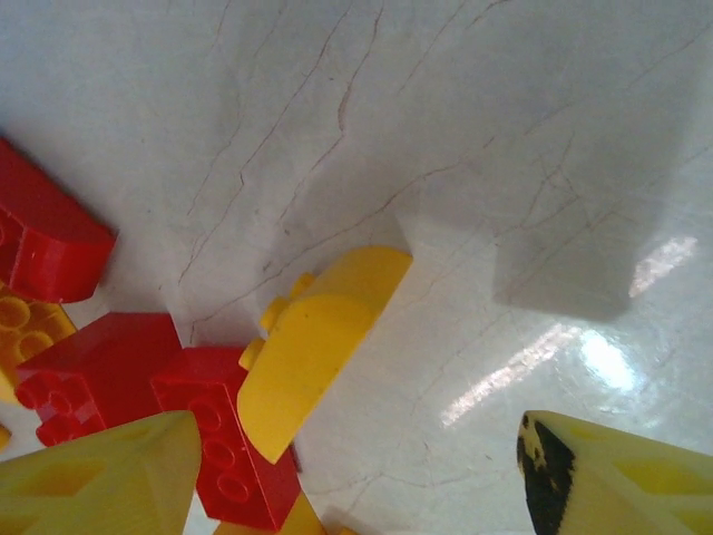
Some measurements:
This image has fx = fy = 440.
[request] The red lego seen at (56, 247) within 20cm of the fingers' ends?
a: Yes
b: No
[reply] a
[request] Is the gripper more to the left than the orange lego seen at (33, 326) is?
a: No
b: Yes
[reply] a
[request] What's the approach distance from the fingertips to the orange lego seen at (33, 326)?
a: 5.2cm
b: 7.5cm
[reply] b
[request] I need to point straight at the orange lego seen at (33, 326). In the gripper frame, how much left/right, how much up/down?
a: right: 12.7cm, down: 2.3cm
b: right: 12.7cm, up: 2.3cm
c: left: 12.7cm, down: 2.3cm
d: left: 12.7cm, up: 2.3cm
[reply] c
